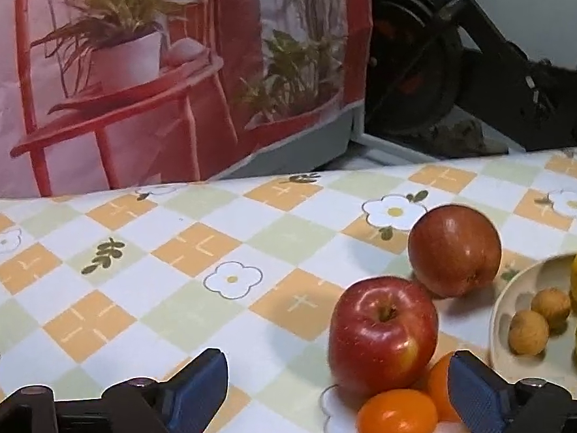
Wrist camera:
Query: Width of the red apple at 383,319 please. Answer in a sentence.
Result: The breadth of the red apple at 383,319 is about 57mm.
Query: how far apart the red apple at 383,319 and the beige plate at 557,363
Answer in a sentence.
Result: From the red apple at 383,319 to the beige plate at 557,363 it is 125mm.
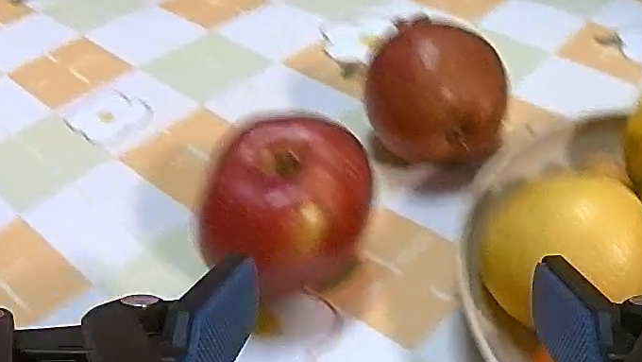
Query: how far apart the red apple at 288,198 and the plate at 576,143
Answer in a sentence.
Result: From the red apple at 288,198 to the plate at 576,143 it is 144mm.
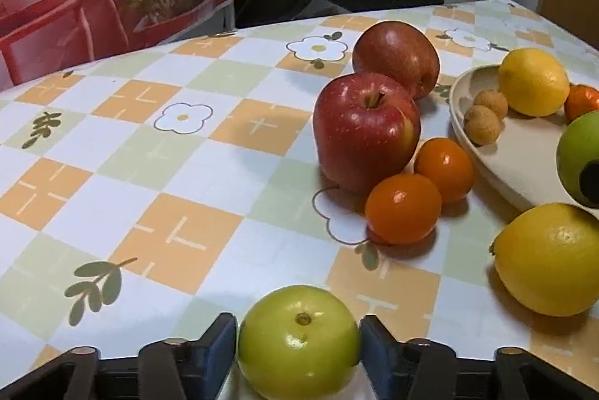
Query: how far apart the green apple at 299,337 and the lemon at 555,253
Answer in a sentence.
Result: From the green apple at 299,337 to the lemon at 555,253 it is 119mm.
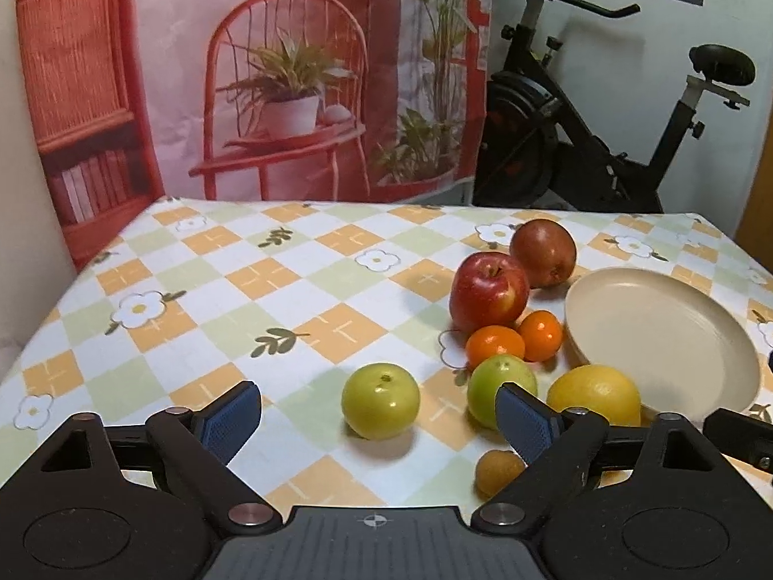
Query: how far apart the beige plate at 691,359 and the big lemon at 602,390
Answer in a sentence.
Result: From the beige plate at 691,359 to the big lemon at 602,390 it is 163mm.
